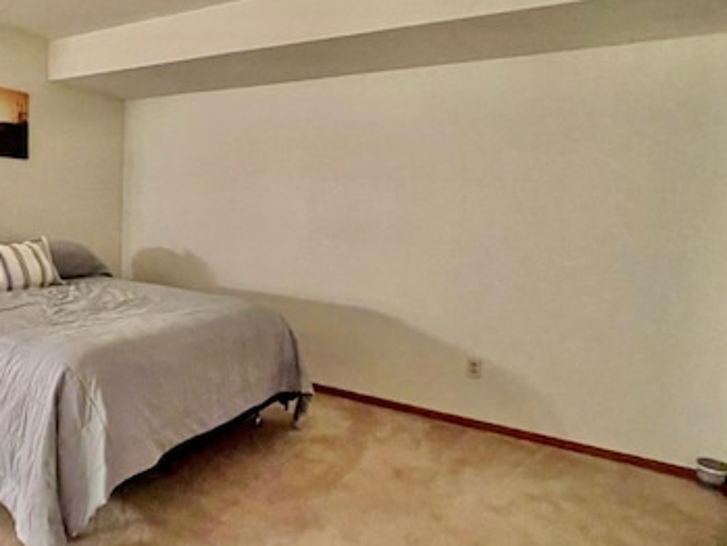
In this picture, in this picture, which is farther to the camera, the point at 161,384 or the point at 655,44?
the point at 655,44

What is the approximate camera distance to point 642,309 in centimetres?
310

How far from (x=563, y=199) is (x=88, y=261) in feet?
9.40

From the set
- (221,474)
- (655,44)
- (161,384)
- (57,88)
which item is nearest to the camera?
(161,384)

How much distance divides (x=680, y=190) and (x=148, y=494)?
9.35 feet

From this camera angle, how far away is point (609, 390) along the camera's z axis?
10.4 feet

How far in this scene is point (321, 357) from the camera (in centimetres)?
374

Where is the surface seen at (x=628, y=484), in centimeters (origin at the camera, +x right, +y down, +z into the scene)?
(117, 99, 290)

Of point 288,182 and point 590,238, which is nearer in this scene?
point 590,238

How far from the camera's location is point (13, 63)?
320cm

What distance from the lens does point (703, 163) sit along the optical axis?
2965 millimetres

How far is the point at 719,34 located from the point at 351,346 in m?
2.44

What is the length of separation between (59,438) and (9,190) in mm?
2415

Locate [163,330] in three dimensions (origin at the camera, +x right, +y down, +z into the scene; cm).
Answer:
(-86, 24, 217)

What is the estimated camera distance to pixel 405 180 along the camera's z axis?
3446 mm

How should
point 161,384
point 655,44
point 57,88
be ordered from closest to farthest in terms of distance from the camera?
point 161,384 < point 655,44 < point 57,88

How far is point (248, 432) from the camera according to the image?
291cm

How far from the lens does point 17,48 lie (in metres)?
3.22

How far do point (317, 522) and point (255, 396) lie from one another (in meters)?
0.69

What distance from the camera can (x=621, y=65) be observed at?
3032 mm

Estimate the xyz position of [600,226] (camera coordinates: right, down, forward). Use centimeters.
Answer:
(115, -25, 313)

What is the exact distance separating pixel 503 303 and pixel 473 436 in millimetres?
763

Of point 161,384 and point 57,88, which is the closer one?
point 161,384
